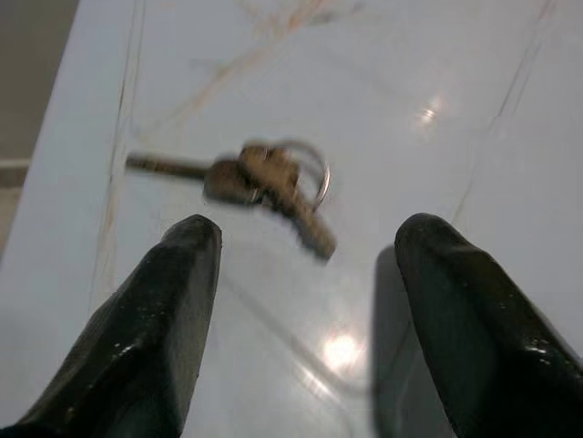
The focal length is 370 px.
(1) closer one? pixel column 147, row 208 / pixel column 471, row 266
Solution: Pixel column 471, row 266.
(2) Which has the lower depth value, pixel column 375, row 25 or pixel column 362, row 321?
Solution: Pixel column 362, row 321.
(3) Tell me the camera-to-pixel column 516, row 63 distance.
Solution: 0.170 meters.
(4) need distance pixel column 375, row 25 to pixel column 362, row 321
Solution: 0.151 meters.
